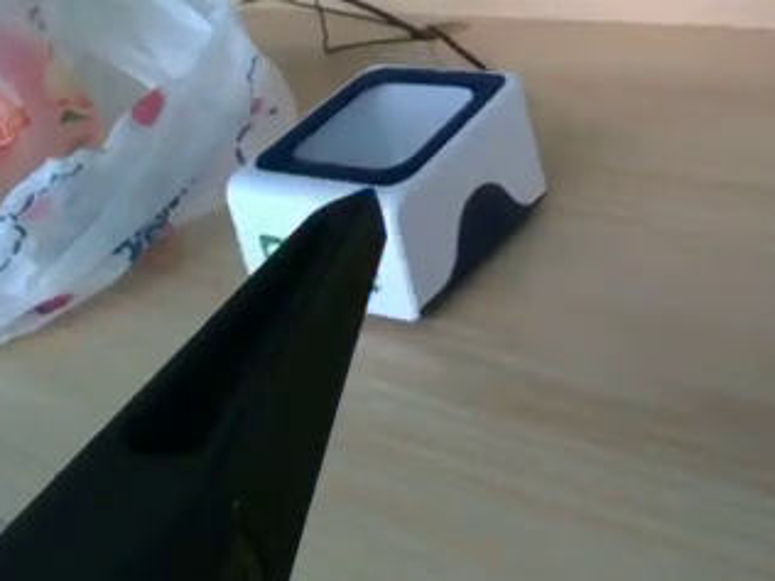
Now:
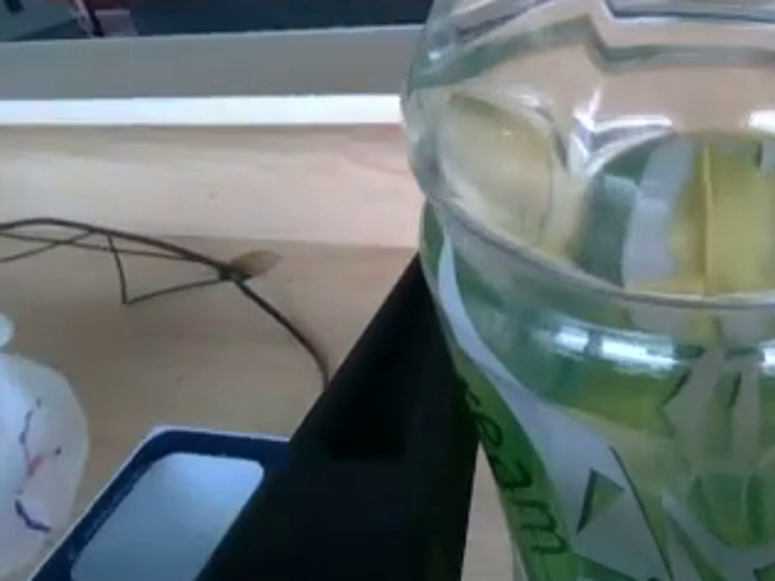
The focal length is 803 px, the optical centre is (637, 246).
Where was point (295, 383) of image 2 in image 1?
hidden
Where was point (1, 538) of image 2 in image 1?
[225, 163]
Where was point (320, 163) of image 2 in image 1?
out of view
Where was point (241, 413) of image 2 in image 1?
hidden
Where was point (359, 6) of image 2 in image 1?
out of view
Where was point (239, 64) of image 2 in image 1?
out of view
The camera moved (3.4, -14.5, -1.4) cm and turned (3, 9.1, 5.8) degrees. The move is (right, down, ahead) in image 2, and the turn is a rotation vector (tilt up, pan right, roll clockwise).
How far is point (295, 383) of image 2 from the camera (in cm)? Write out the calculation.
Match in image 1: hidden, so can't triangulate
Depth by eye ≈ 53.0 cm
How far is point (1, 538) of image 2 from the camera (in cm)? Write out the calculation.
Match in image 1: (225, 163)
Lens distortion: small
Without the rotation = (225, 163) rotated by (-3, -9.1, -5.8) degrees = (45, 252)
Disparity in y = 252 - 538 = -286 px
Pixels from centre = 252 - 246 = 6 px
Depth = (focal length · move down - pixels from centre · move ahead) / disparity = (803 · (-14.5) - 6 · (-1.4)) / (-286) = (-11643.5 - (-8.4)) / (-286) = -11635.1 / (-286) = 40.7 cm
